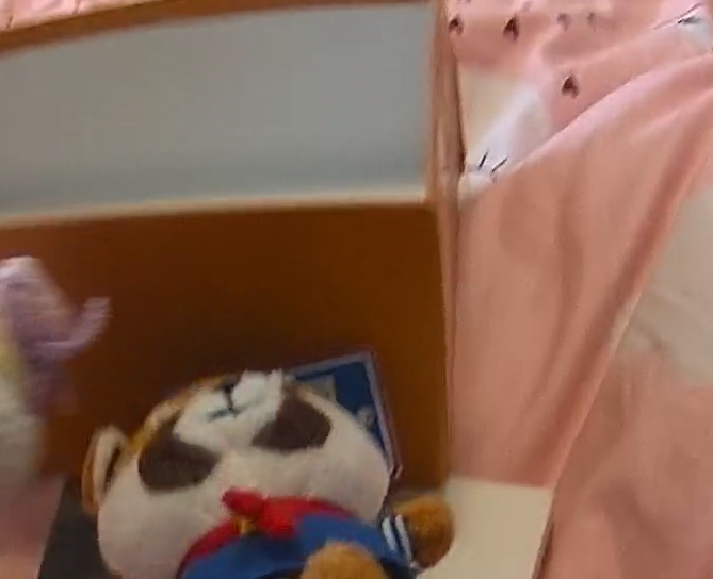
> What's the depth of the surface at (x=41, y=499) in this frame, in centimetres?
About 30.3cm.
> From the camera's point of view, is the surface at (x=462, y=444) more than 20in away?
No.
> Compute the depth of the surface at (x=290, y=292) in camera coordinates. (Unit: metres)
About 0.229m.
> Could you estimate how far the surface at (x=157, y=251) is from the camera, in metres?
About 0.222m.
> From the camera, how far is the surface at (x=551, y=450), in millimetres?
About 292mm.
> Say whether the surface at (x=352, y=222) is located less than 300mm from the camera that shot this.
Yes.
